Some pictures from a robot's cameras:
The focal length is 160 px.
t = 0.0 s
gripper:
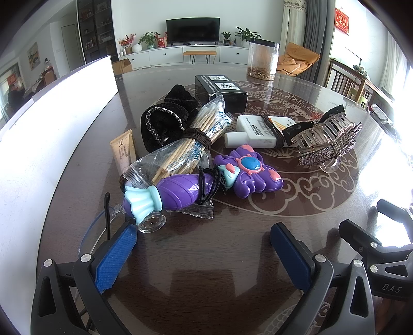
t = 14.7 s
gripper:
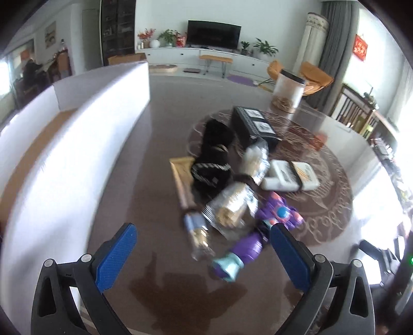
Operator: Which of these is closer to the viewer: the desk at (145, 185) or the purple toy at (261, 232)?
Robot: purple toy
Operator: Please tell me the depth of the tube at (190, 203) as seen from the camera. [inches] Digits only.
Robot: 6.8
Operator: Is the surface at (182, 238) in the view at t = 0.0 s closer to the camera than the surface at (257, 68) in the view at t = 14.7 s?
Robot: Yes.
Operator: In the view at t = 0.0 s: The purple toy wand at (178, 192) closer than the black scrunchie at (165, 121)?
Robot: Yes.
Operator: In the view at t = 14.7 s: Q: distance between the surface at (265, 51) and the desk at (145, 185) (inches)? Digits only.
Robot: 116.7
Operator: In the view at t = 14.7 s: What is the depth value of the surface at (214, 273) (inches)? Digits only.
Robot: 5.1
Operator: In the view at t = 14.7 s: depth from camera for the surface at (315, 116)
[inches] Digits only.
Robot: 16.2
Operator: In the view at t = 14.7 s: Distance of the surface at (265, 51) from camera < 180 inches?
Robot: Yes.
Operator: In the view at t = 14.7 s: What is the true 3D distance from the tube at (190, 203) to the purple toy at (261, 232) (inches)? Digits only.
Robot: 3.2
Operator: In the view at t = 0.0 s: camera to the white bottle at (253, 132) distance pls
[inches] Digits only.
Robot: 6.5
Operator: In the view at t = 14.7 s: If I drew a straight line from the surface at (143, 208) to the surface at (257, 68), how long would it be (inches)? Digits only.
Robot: 113.1
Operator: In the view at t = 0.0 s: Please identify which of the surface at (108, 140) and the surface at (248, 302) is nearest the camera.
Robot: surface at (248, 302)
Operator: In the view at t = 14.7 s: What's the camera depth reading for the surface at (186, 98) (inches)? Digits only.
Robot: 13.5
